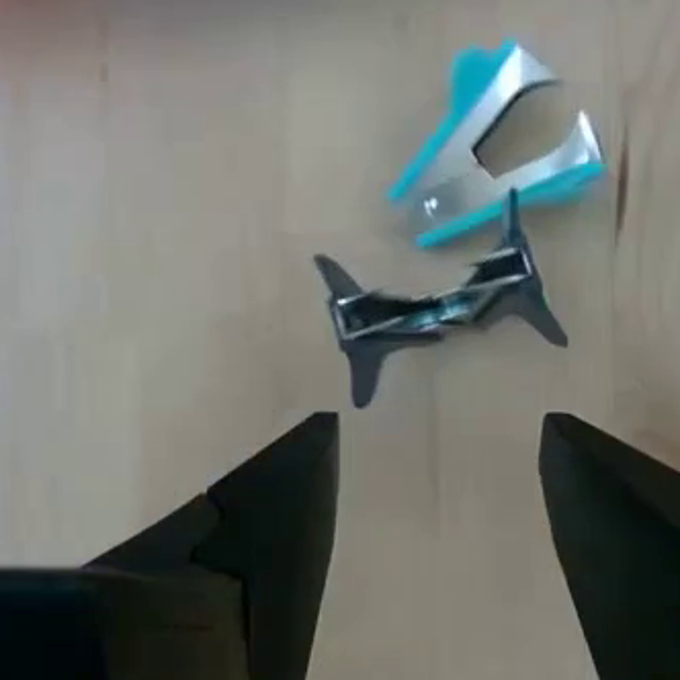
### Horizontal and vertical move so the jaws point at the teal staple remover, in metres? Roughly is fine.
0.01 m right; 0.03 m up.

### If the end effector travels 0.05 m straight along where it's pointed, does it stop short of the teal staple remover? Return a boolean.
True

